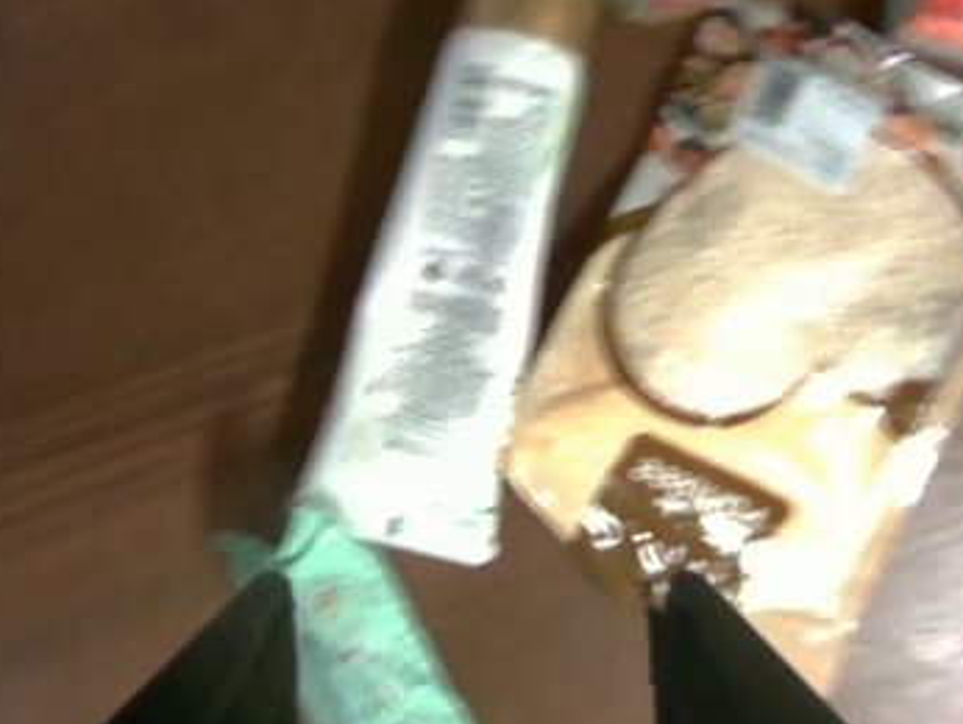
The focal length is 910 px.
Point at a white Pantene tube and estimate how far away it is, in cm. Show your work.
Pixel: (410, 438)
Endpoints: (380, 238), (542, 269)
Span in pixels = √((542 − 380)² + (269 − 238)²) = 165 px
Actual span ≈ 6.0 cm
Distance from the camera = focal length × actual span / span in pixels = 910 × 6.0 / 165 = 33.1 cm
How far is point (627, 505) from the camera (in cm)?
33.7
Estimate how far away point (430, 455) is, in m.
0.32
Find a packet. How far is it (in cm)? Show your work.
Pixel: (844, 196)
Endpoints: (634, 602), (916, 61)
Span in pixels = √((916 − 634)² + (602 − 61)²) = 610 px
Actual span ≈ 22.9 cm
Distance from the camera = focal length × actual span / span in pixels = 910 × 22.9 / 610 = 34.2 cm
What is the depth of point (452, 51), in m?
0.32
